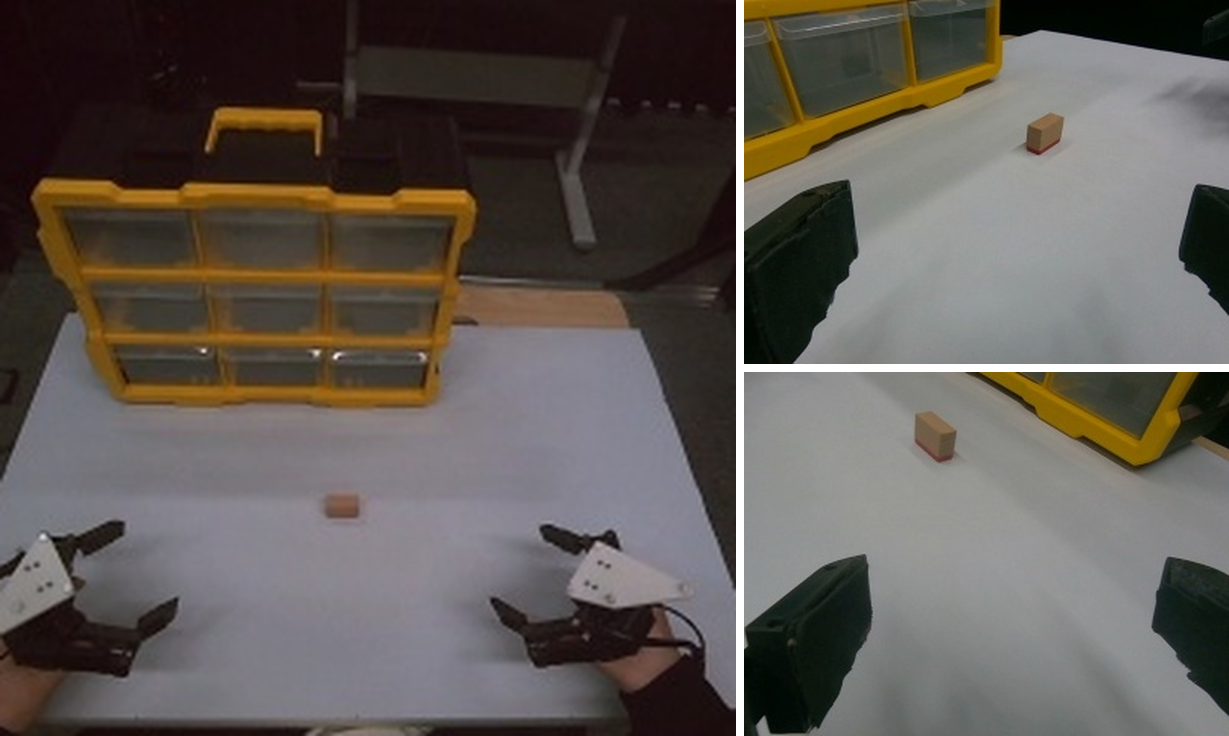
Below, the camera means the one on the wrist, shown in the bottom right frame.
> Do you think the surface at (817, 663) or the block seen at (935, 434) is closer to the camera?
The surface at (817, 663) is in front.
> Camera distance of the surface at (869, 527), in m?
Depth: 0.195 metres.
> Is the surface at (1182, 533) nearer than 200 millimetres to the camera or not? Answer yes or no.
no
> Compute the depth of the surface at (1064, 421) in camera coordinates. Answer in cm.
32.8 centimetres or so.
